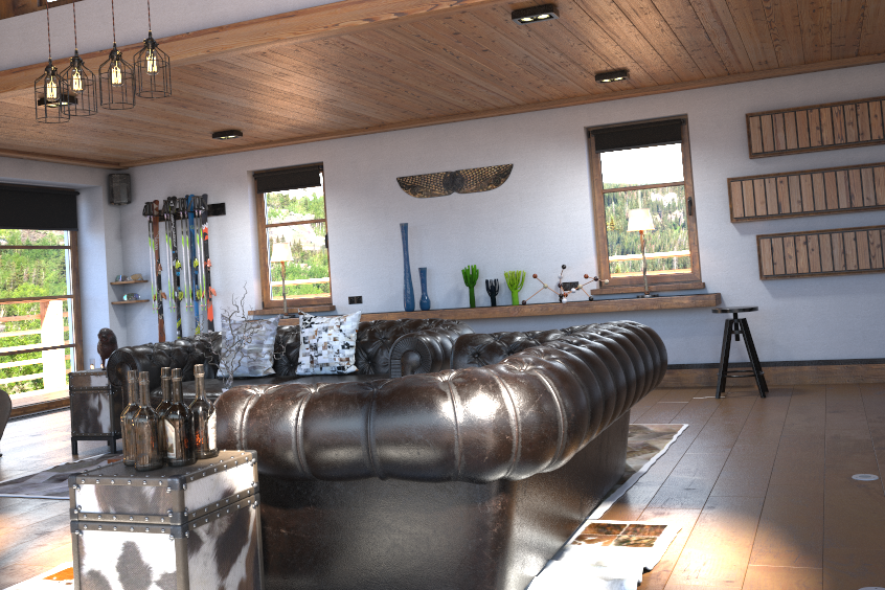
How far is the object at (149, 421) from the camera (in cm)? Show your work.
Opposite edges: (146, 371), (149, 470)
Real size ≈ 29.3 cm
Size in the image = √((149 − 146)² + (470 − 371)²) = 99 px
Focal length ≈ 930 px
Distance from the camera = focal length × real size ÷ size in the image = 930 × 29.3 ÷ 99 = 275.2 cm
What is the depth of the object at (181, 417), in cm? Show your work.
Opposite edges: (174, 370), (182, 465)
Real size ≈ 28.8 cm
Size in the image = √((182 − 174)² + (465 − 370)²) = 95 px
Distance from the camera = focal length × real size ÷ size in the image = 930 × 28.8 ÷ 95 = 281.9 cm
